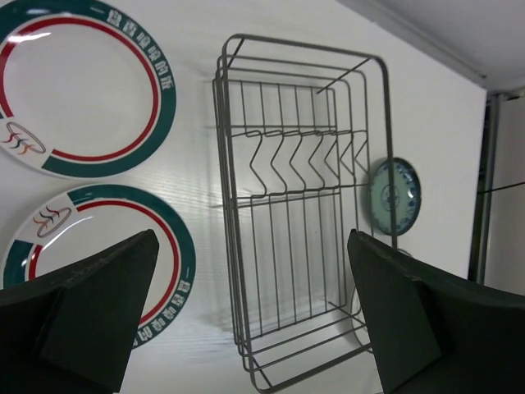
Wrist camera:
> Tell me if the teal-and-red-rimmed plate @ (86, 219) is further right than the fingers. (Y/N)
N
> distance camera the teal-and-red-rimmed plate @ (86, 219)
Tell me briefly.
36.9 centimetres.
